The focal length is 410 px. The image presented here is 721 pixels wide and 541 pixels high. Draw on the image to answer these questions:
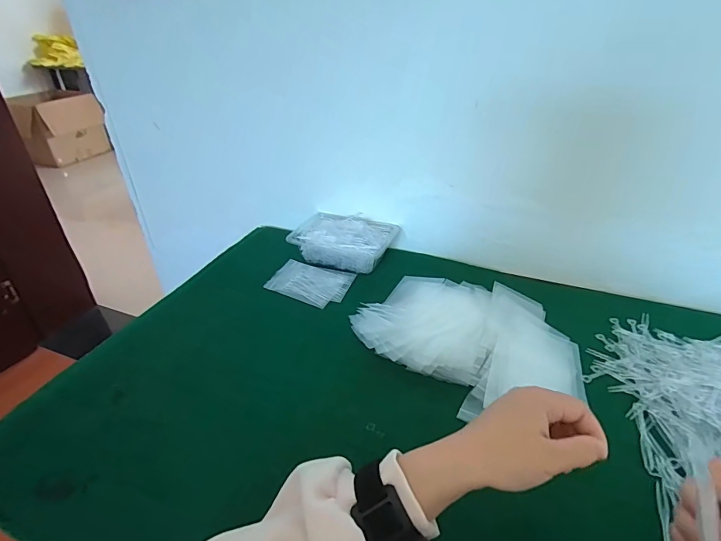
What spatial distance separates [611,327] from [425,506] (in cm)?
44.9

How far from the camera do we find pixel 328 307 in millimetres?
656

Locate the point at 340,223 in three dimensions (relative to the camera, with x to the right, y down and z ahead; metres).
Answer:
(-0.036, -0.087, 0.768)

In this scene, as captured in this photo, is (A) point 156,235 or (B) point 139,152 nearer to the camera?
(B) point 139,152

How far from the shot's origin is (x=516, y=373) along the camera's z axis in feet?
1.63

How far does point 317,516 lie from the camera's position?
0.28 meters

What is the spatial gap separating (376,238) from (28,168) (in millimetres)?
1451

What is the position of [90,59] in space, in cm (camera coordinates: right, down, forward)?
(-51.6, -40.3, 79.2)

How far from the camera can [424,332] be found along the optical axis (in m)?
0.55

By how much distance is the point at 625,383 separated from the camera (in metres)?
0.51

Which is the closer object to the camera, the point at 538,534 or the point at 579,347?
the point at 538,534

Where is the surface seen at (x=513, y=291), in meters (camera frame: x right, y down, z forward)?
(0.241, 0.033, 0.652)

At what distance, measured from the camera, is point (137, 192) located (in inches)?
37.37

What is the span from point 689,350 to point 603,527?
0.28 meters

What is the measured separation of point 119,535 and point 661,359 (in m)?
0.75

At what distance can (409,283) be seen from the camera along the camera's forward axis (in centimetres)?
65.6

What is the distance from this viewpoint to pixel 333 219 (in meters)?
0.79

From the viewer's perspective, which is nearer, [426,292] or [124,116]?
[426,292]

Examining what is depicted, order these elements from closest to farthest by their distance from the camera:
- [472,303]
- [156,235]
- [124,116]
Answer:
1. [472,303]
2. [124,116]
3. [156,235]

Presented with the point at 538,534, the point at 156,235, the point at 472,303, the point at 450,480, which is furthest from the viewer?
the point at 156,235

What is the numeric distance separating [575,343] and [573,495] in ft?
0.66

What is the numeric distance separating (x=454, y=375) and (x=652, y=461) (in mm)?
214

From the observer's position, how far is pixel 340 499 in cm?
29.0
